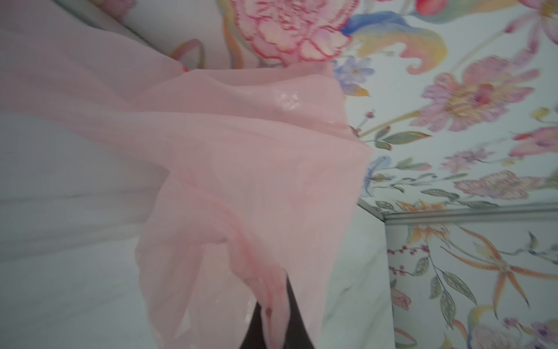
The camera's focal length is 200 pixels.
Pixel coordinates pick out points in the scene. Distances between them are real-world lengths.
Compute the norm of the vector from pixel column 488, row 240 to pixel column 52, row 261.
Answer: Around 36.5 inches, point to point.
Please report the distance between the lens and pixel column 142, row 298.
Answer: It's 8.0 inches away.
More than 1.5 inches between the camera and pixel column 269, row 291? Yes or no?
Answer: Yes
I want to know how far pixel column 449, row 87 is from the camera.
Answer: The depth is 11.6 inches.
From where this photo was taken, how far away is pixel column 488, row 240?
Answer: It's about 22.8 inches away.
